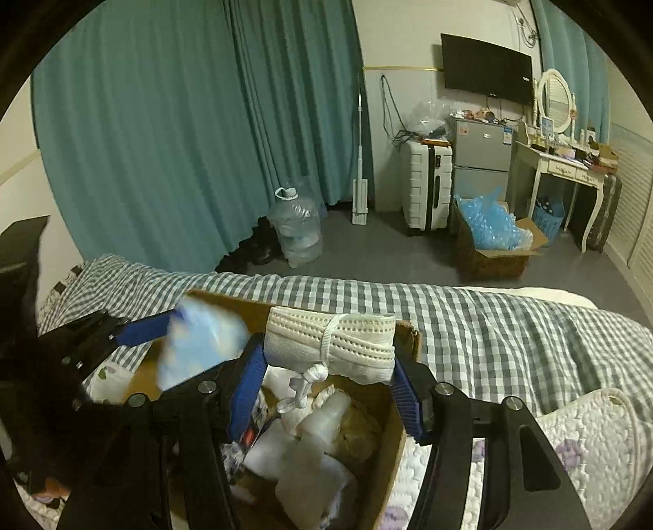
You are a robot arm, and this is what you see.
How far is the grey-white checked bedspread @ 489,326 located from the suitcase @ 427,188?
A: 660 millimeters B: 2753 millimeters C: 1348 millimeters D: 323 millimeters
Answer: C
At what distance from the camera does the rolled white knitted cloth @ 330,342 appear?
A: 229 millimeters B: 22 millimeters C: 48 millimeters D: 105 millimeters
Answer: D
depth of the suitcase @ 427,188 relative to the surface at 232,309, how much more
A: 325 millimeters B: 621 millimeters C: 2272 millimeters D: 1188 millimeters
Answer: D
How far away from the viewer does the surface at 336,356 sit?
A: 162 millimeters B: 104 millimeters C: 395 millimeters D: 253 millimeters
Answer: B
